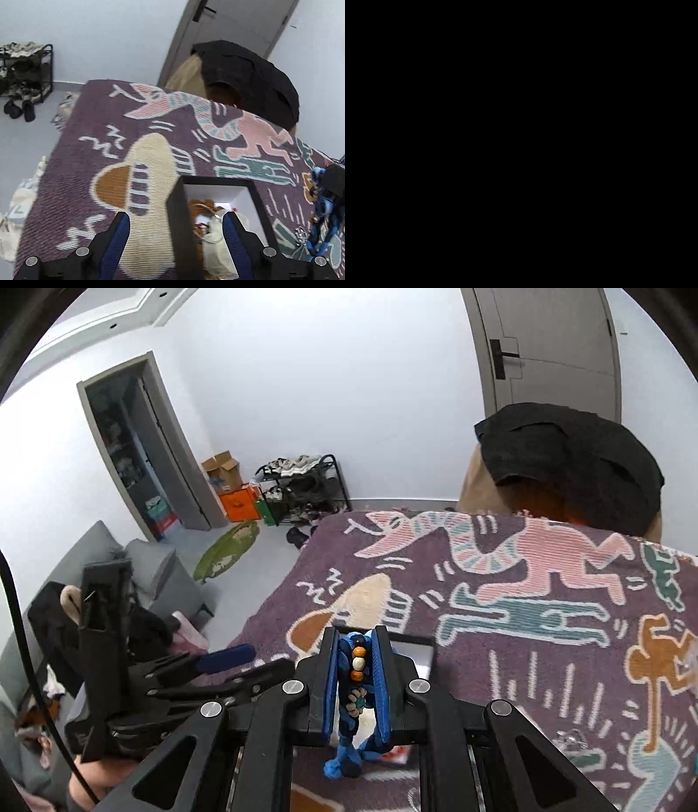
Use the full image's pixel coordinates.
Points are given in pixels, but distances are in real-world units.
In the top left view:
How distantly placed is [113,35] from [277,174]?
151.0cm

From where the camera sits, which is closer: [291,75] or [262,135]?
[262,135]

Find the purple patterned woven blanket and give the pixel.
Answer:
(101,149)

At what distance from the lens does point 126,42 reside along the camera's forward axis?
1.360 metres

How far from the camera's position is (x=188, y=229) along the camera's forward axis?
0.504 feet

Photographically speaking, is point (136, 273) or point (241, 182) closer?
point (136, 273)

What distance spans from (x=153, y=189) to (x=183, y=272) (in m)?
0.113

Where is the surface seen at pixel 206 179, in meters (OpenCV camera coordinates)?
(0.039, 0.044, 0.203)

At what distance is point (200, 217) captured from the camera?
20.1 centimetres

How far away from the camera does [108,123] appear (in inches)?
11.65

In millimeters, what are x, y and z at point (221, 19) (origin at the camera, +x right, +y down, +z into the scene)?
(395, -1023, 1272)

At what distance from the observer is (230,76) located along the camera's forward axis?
0.554 m

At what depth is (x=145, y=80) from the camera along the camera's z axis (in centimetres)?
163.9

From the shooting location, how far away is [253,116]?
43.0cm

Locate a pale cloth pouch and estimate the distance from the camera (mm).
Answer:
(215, 251), 149 mm

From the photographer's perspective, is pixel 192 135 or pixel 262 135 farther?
pixel 262 135

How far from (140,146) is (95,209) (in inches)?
4.86

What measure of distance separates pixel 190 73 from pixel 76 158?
18.60 inches

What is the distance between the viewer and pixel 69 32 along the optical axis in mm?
1190
